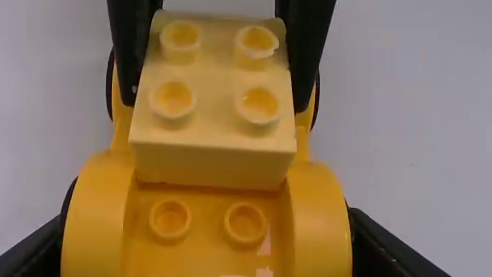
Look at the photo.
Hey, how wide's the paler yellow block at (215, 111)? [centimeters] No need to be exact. I'd say 3cm.
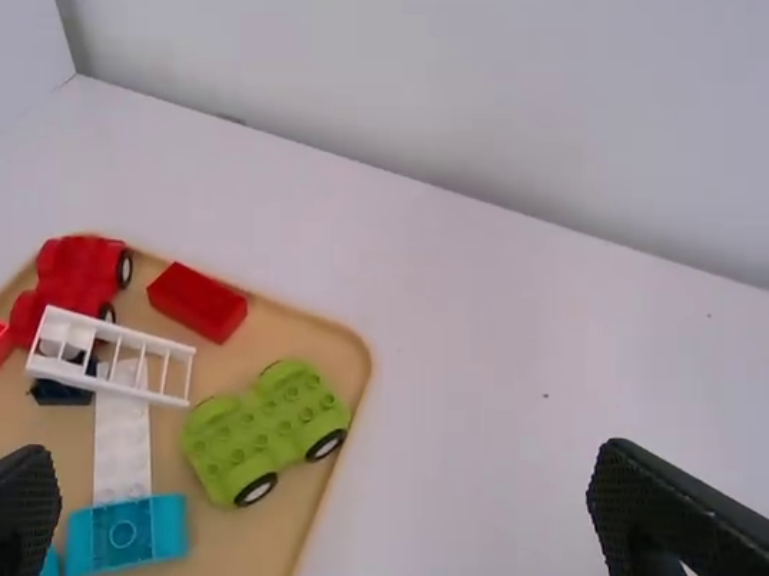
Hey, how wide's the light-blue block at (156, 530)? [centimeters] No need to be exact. I'd say 3cm.
